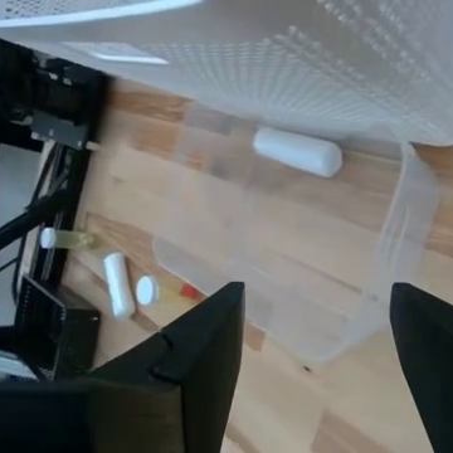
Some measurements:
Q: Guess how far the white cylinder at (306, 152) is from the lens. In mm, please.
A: 311 mm
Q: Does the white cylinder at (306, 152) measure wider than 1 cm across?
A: yes
